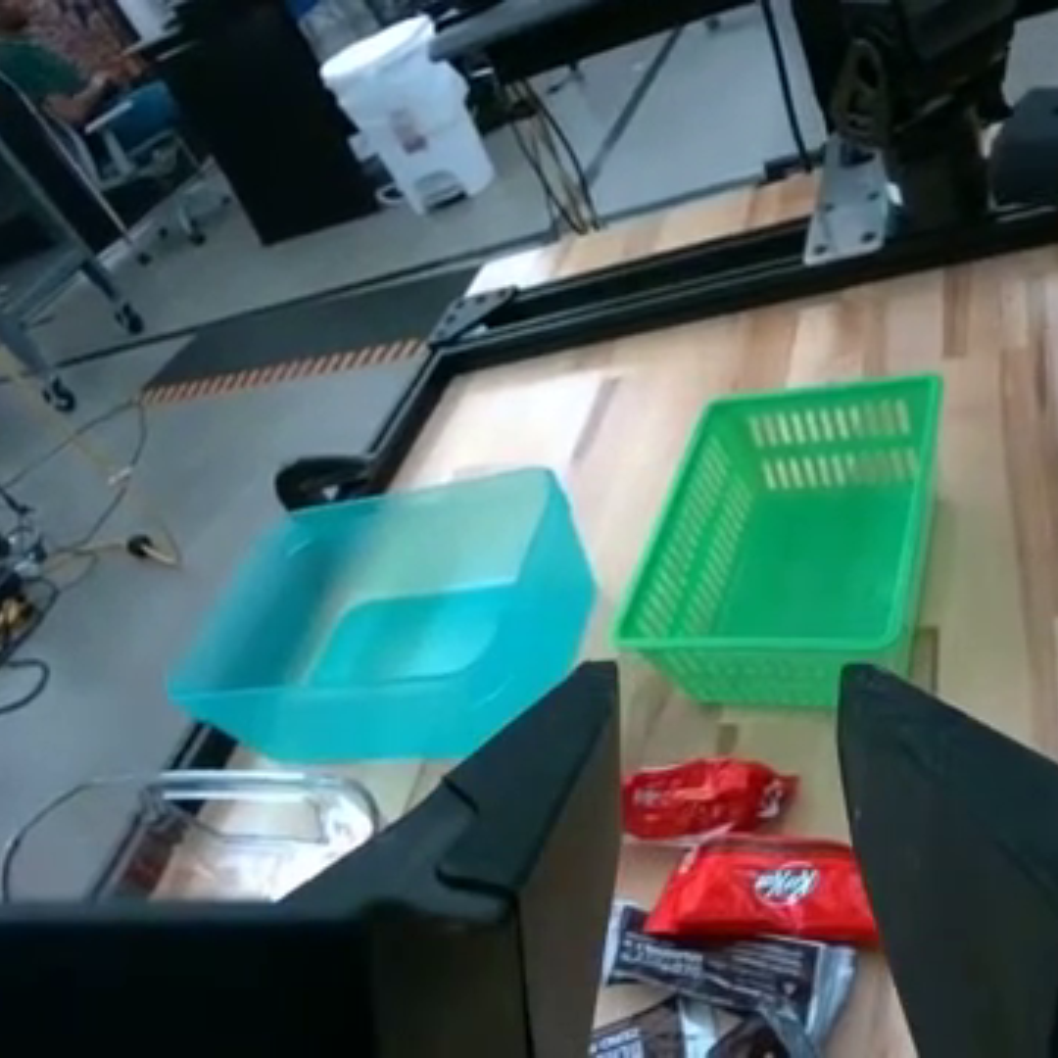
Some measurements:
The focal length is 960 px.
[request] Is the green basket or the teal bin the nearer one?
1: the green basket
2: the teal bin
[reply] 1
[request] Verify: width of the teal bin > 0.088 metres?
1: No
2: Yes
[reply] 2
